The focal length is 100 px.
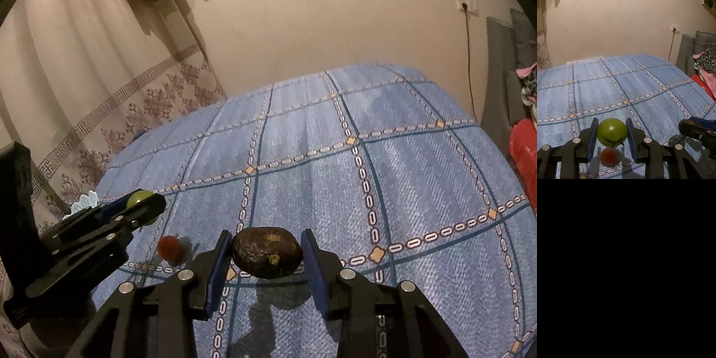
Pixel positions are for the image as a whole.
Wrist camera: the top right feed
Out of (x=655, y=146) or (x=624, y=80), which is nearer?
(x=655, y=146)

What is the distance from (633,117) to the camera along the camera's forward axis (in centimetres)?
21.5

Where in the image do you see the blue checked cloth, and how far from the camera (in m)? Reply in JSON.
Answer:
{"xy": [595, 89], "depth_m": 0.272}

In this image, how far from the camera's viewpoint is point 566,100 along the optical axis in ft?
0.74

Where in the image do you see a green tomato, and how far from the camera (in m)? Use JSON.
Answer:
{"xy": [612, 132], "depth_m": 0.096}

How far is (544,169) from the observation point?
0.110 ft

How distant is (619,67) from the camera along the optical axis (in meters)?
0.39

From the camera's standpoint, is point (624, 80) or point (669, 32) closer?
point (624, 80)

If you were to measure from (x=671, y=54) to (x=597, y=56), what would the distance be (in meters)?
1.04

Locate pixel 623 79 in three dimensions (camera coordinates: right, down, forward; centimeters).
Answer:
(-0.8, -3.2, 32.2)

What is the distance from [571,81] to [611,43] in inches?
33.91

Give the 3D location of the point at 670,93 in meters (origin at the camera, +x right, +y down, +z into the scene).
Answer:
(0.130, 0.009, 0.284)

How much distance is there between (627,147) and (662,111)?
0.12 meters

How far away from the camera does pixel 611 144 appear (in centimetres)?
9.6

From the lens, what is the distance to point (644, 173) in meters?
0.13

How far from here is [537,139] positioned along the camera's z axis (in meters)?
0.13

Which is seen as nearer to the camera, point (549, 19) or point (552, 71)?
point (552, 71)

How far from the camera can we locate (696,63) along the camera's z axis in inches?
46.42

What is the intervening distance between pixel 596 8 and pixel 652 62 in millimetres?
815

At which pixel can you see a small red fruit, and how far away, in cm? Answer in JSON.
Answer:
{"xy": [608, 157], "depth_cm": 12.5}
